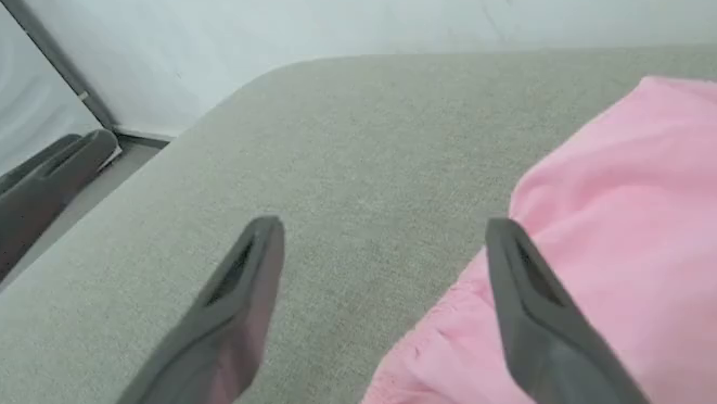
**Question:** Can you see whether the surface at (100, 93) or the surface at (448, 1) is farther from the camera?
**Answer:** the surface at (100, 93)

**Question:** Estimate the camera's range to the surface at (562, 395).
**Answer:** 73 mm

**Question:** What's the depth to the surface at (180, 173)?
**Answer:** 456 mm

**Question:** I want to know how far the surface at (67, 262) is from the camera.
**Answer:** 429 mm

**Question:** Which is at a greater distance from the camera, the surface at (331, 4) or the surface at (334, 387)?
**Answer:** the surface at (331, 4)

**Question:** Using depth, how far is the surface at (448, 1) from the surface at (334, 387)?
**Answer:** 491 mm

